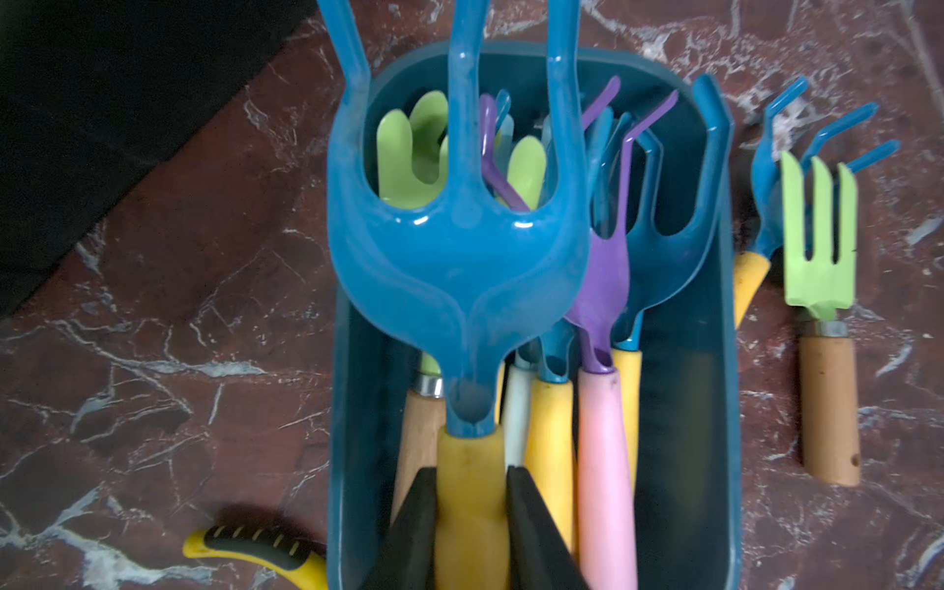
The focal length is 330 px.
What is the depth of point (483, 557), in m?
0.076
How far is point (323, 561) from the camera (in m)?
0.178
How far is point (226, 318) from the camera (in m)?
0.189
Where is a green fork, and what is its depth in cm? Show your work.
Position in the image: (817, 279)
Opposite edges: (818, 158), (828, 482)
Size in the image = √((828 - 818)² + (482 - 158)²) = 324 px
Real size ≈ 18.3 cm
Distance from the camera = focal length · real size / size in the image = 330 · 18.3 / 324 = 18.6 cm
